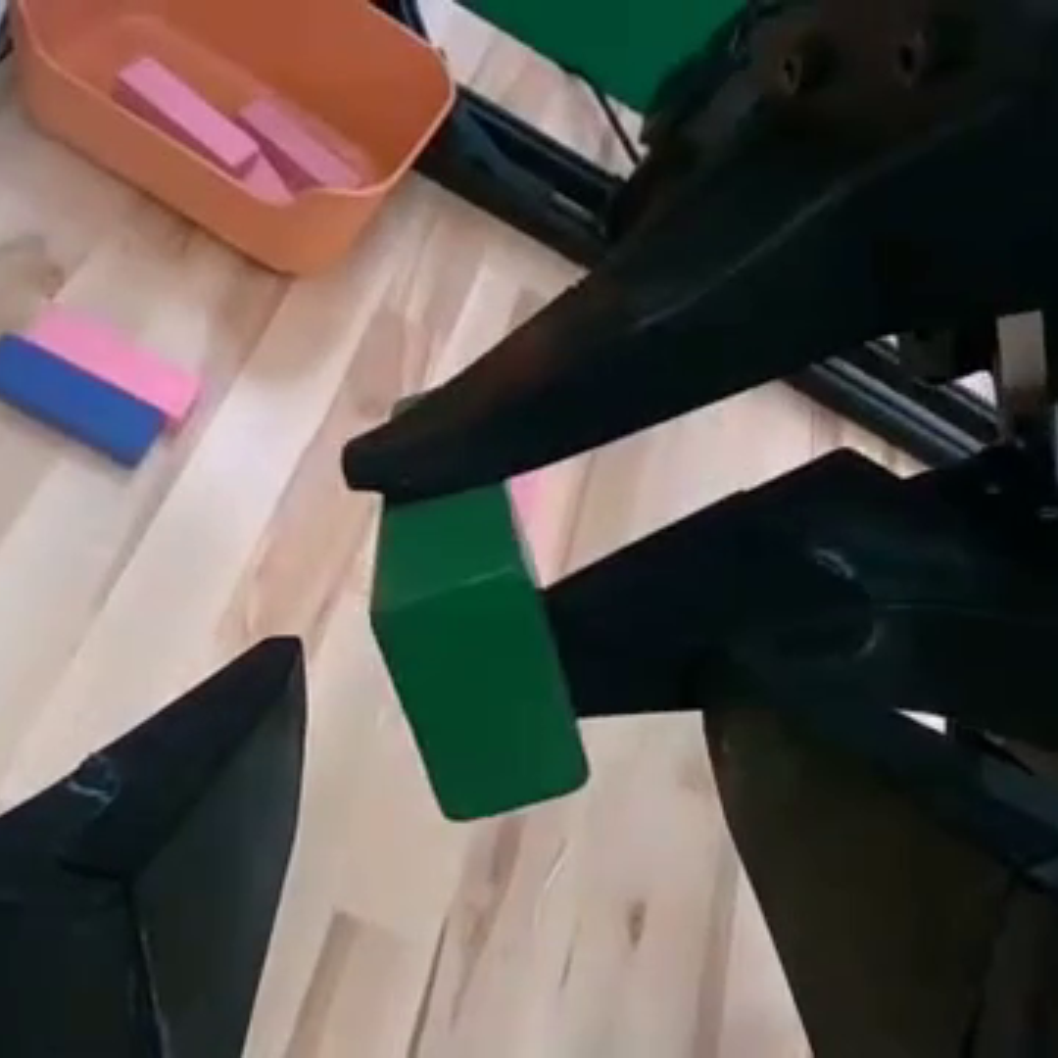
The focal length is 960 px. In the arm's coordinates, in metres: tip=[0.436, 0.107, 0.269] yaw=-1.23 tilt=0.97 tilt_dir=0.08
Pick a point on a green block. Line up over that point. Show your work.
Green block: at (480, 662)
Going straight down, the gripper lands at: (179, 975)
Error right in the image ~ -0.014 m (as if seen from straight overhead; perspective puts the point's pixel right of the landing spot)
Error up in the image ~ -0.008 m (as if seen from straight overhead; perspective puts the point's pixel above the landing spot)
Image right, in the arm's axes = (cos(yaw), sin(yaw)) = (cos(-1.23), sin(-1.23)) = (0.334, -0.942)
Image up, in the arm's axes = (-sin(yaw), cos(yaw)) = (0.942, 0.334)
Move = error right * image right + error up * image up = -0.014 * (0.334, -0.942) + (-0.008) * (0.942, 0.334) = (-0.012, 0.011) m
Target = tip + move = (0.436, 0.107) + (-0.012, 0.011) = (0.424, 0.118) m
Distance to move = sqrt((-0.012)**2 + 0.011**2) = 0.016 m
Lined up already (within 0.02 m)? 0.016 < 0.02, so yes
